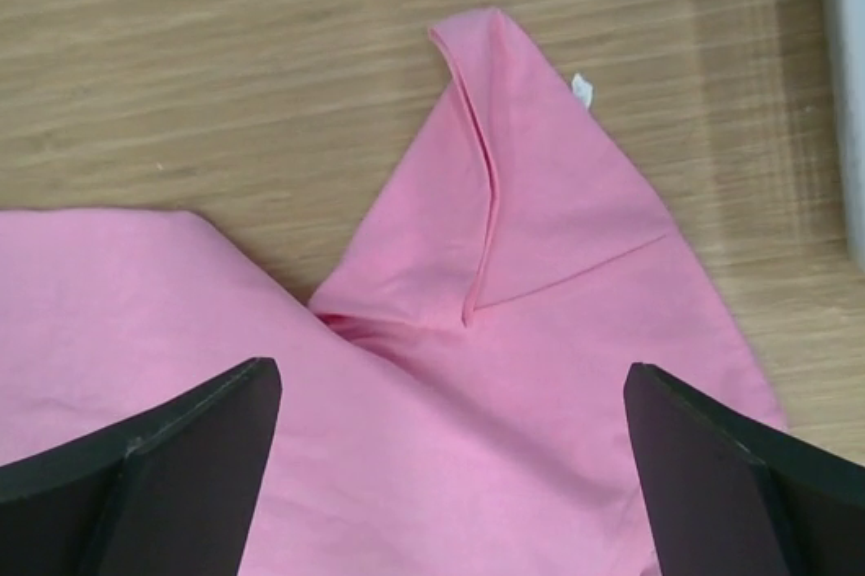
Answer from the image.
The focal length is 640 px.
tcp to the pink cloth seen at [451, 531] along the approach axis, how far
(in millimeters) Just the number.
49
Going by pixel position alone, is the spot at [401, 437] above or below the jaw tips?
below
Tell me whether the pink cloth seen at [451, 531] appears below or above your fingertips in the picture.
below
